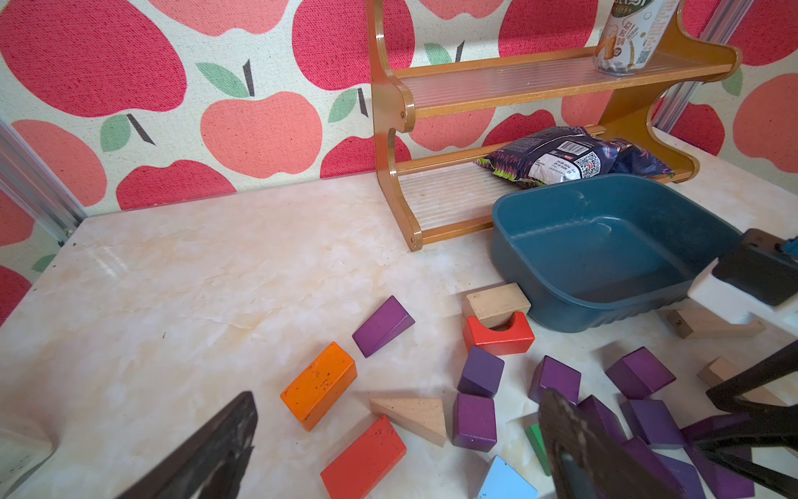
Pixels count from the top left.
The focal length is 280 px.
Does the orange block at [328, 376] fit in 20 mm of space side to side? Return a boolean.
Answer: false
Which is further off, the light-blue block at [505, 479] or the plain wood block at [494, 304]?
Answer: That would be the plain wood block.
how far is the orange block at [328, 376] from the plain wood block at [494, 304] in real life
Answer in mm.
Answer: roughly 172 mm
